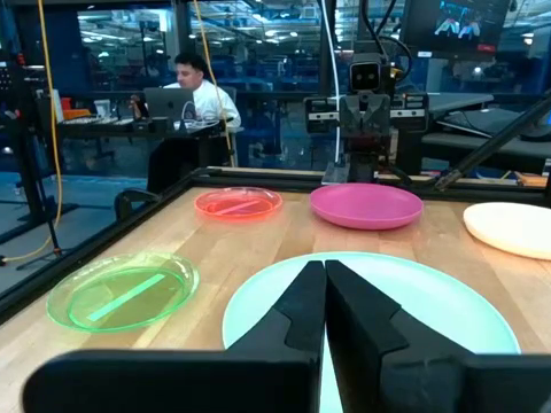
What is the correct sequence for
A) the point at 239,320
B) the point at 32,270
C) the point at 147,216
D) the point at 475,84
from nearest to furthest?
1. the point at 239,320
2. the point at 147,216
3. the point at 32,270
4. the point at 475,84

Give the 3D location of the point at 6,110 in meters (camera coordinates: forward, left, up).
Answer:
(1.873, 1.337, 0.476)

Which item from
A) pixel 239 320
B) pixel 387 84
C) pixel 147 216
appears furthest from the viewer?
pixel 147 216

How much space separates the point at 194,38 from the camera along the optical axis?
3.233 meters

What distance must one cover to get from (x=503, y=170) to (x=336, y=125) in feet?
1.794

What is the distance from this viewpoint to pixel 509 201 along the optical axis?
0.668 m

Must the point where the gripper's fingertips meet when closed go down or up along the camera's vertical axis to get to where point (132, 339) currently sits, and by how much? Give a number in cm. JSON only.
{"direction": "down", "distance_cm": 10.1}

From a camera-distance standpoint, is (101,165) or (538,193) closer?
(538,193)

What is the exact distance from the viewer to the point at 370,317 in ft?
0.228

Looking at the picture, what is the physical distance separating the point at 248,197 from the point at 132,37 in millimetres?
3188

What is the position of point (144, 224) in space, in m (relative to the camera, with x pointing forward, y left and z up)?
(0.592, 0.207, -0.028)

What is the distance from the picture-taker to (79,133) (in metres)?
2.010

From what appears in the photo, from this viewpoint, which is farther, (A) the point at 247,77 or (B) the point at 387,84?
(A) the point at 247,77

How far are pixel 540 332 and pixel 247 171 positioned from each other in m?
0.621

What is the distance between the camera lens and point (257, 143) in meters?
3.495

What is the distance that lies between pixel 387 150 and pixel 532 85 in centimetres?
331.5

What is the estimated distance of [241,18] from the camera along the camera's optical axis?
3202 mm

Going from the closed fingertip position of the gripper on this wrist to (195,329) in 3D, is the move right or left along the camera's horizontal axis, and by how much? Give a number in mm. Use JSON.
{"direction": "left", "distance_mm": 89}

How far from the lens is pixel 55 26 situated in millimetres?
3241

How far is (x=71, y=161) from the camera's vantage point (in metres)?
3.492

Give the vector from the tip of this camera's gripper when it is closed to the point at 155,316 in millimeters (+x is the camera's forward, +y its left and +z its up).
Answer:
(263, 133, -89)

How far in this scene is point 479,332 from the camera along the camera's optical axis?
12.73 inches

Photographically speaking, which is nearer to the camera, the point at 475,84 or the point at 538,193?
the point at 538,193

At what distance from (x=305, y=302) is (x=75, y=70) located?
12.909ft

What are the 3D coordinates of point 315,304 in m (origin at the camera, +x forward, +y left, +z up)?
(0.075, -0.008, -0.020)

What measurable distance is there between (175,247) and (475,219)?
44.9cm

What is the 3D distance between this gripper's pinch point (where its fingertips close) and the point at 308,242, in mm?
416
